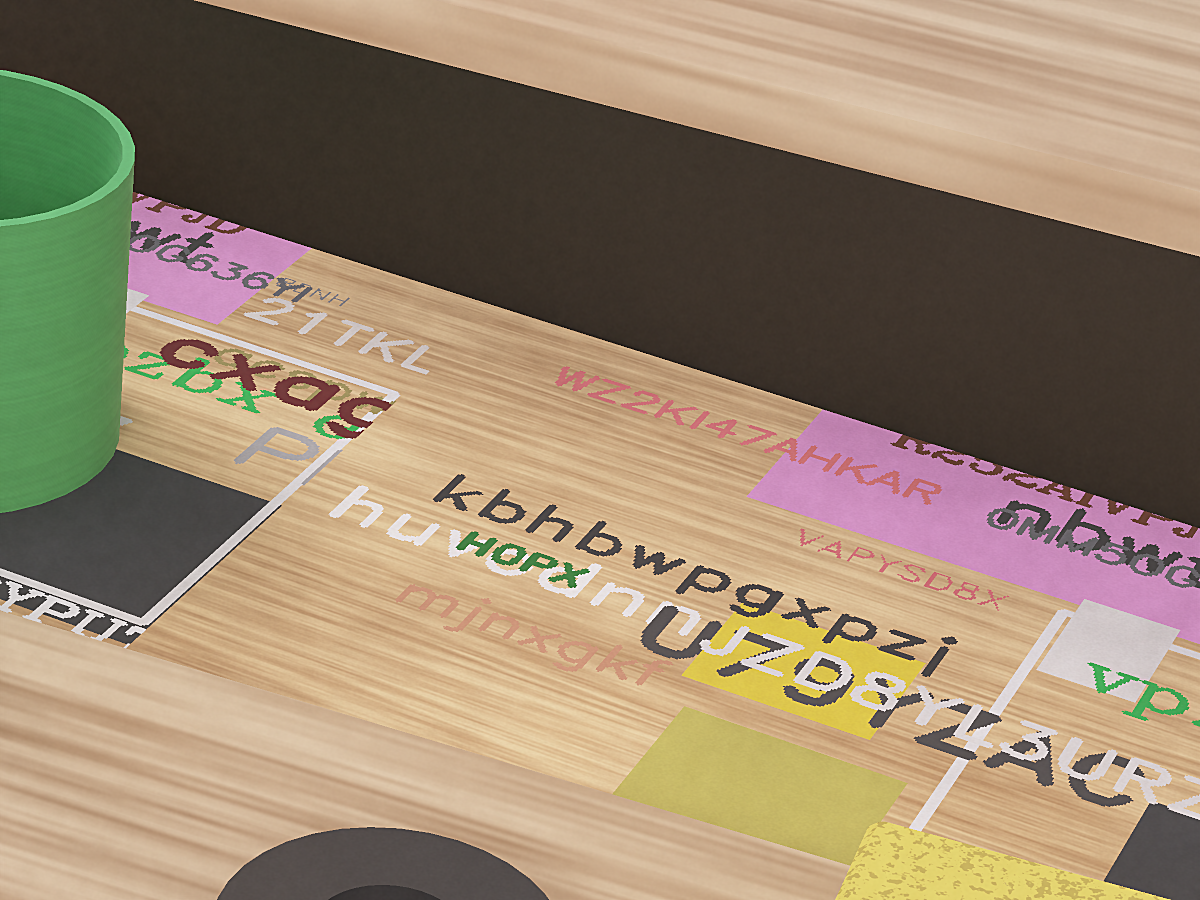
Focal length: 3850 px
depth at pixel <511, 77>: 59.1 centimeters
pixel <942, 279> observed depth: 100.5 centimeters
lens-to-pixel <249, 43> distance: 106.4 centimeters
